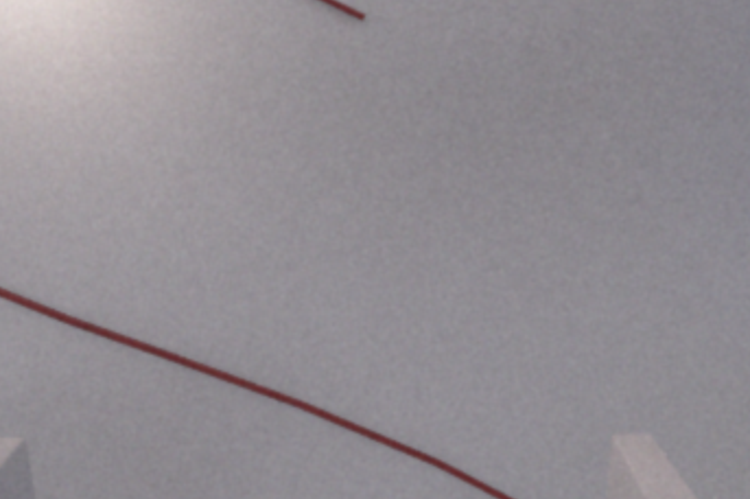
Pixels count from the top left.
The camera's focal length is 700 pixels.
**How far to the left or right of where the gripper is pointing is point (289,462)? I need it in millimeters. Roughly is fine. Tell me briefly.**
My estimate is 31 mm to the left.

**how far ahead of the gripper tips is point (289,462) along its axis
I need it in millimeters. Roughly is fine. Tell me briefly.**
I'd say 159 mm.

